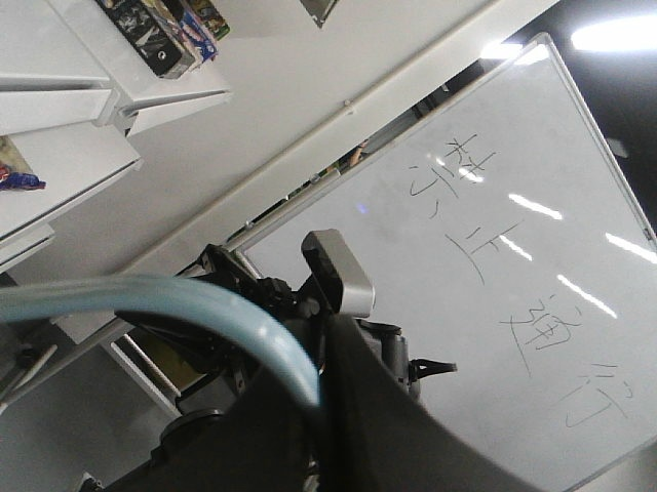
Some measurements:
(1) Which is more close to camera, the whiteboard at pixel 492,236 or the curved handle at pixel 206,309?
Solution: the curved handle
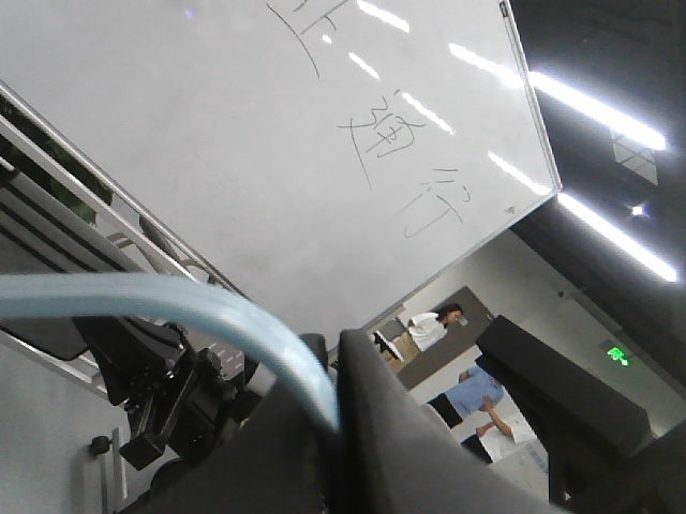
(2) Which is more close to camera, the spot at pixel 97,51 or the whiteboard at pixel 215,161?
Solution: the spot at pixel 97,51
